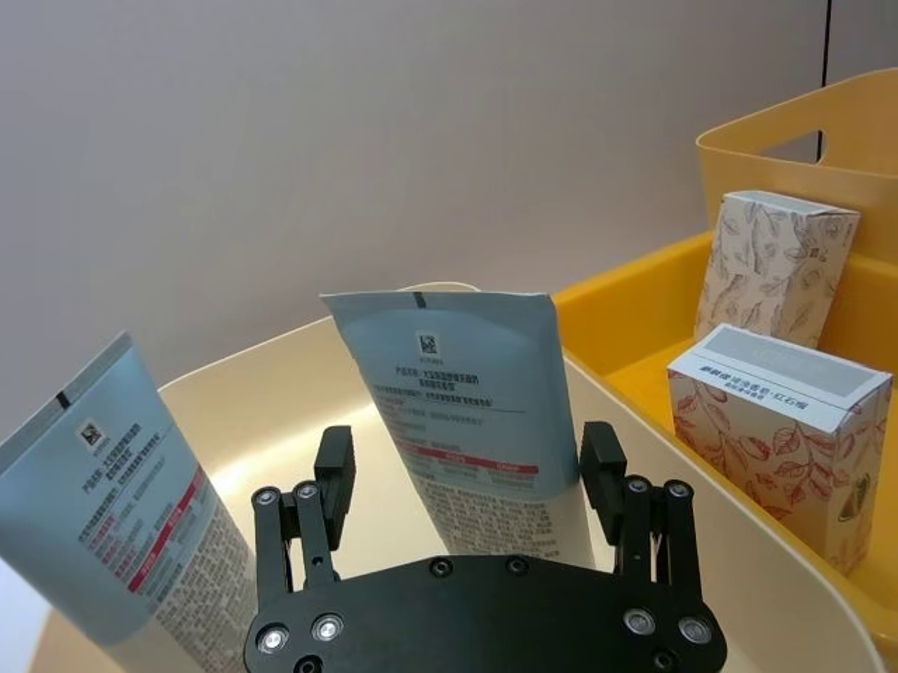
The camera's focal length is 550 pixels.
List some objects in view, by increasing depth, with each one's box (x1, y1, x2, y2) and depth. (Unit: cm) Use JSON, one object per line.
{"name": "light blue tube", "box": [0, 335, 254, 673], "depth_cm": 15.9}
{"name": "floral cardboard box", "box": [668, 325, 891, 572], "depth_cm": 17.7}
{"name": "floral cardboard box", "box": [696, 191, 860, 348], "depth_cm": 30.0}
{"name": "yellow plastic bin", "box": [556, 69, 898, 670], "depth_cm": 36.5}
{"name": "cream plastic bin", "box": [32, 320, 884, 673], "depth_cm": 39.9}

